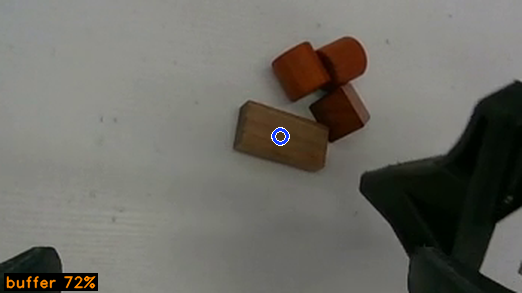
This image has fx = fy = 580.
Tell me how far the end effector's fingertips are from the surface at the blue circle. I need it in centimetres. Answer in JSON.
{"answer_cm": 23.1}
